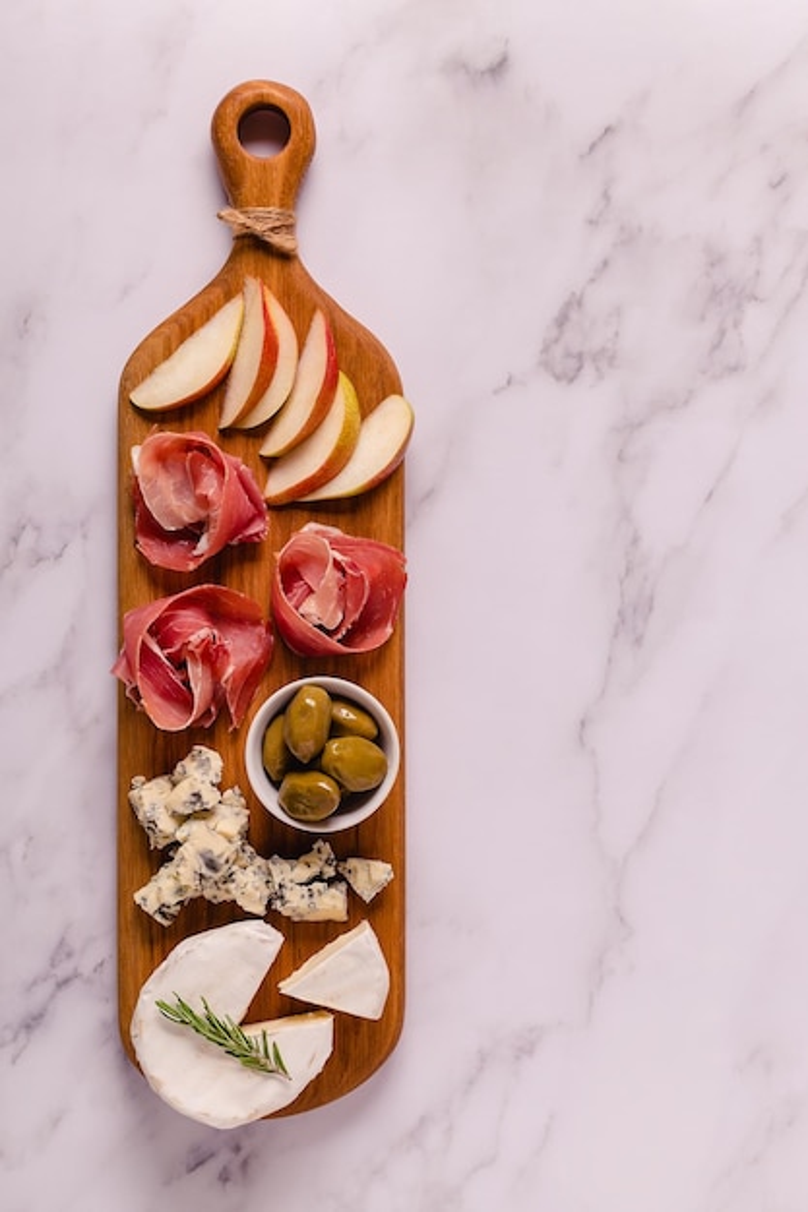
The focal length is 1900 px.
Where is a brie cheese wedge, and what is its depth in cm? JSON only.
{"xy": [227, 996], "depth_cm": 98.0}
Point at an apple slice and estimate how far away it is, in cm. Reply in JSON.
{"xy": [307, 390], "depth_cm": 99.7}
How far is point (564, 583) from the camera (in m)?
1.052
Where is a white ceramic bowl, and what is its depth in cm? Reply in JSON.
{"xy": [359, 802], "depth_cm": 96.9}
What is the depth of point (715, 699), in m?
1.062
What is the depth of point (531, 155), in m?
1.049
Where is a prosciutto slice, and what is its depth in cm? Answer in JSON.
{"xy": [194, 657], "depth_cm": 97.1}
